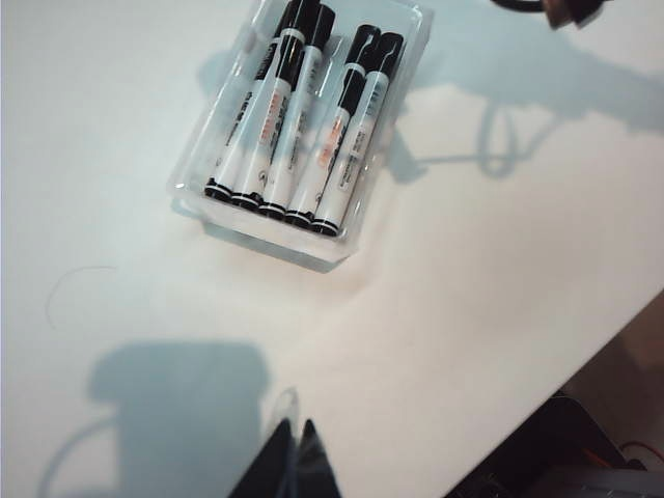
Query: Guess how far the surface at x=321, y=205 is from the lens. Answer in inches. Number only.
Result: 10.3
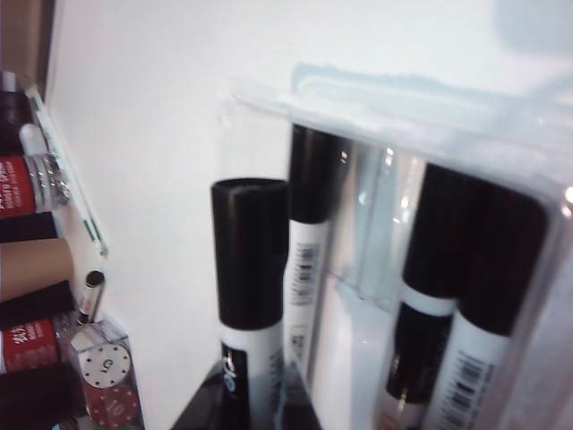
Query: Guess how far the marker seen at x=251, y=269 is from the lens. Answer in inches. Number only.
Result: 2.9
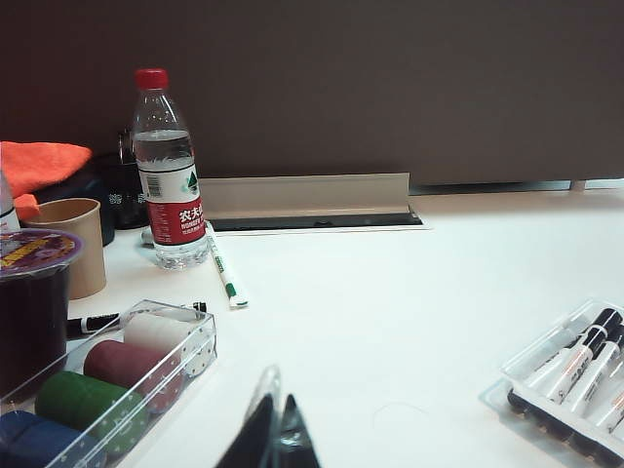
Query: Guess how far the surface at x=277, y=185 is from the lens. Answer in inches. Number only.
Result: 28.1
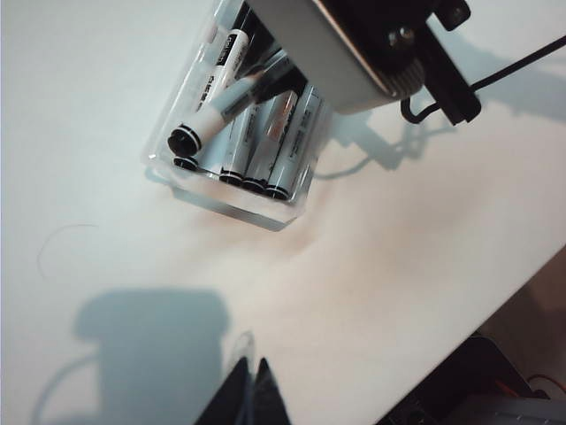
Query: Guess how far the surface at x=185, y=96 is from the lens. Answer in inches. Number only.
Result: 10.9
